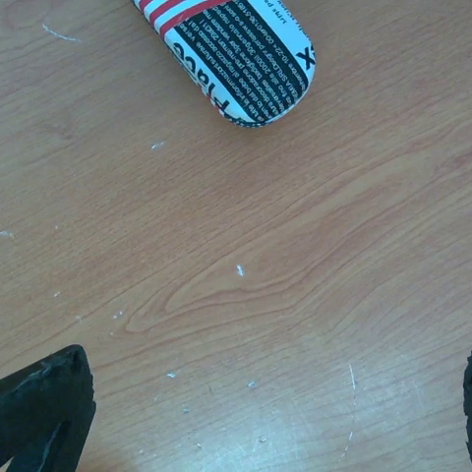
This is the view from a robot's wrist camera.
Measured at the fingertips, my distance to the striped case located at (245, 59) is 6 in.
